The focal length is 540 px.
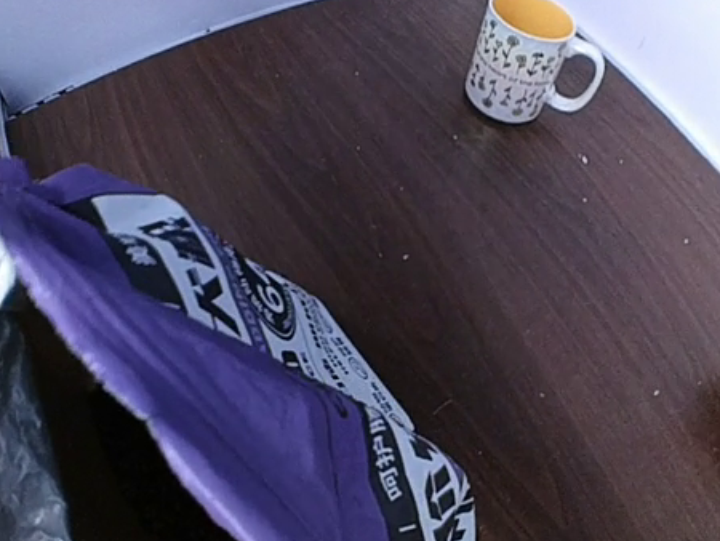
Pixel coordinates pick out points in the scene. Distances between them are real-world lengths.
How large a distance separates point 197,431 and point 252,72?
1.772ft

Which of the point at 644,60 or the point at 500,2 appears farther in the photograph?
the point at 644,60

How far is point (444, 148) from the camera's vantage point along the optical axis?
52.2 centimetres

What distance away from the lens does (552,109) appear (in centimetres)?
56.7

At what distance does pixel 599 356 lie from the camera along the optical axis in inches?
16.91

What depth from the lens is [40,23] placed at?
1.620ft

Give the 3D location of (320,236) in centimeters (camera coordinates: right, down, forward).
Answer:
(-3.3, -2.9, 46.2)

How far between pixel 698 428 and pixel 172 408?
1.561 feet

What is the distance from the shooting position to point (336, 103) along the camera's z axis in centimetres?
54.1

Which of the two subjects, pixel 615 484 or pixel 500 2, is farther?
pixel 500 2

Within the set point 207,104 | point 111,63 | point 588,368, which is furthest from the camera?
point 111,63

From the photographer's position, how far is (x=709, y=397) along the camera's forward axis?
418 mm

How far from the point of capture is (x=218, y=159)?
0.494 metres

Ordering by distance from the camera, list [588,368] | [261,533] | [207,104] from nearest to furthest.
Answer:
1. [261,533]
2. [588,368]
3. [207,104]

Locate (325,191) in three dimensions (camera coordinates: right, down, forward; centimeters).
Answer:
(-3.1, -7.1, 48.5)

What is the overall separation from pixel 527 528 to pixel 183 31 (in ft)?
2.142

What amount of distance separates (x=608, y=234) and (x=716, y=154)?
9.79 inches

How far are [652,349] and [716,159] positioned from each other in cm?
31.5

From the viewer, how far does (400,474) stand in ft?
0.438

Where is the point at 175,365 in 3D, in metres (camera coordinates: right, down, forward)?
(-0.032, 0.016, 0.089)

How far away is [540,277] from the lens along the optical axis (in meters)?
0.460

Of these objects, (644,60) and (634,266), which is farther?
(644,60)
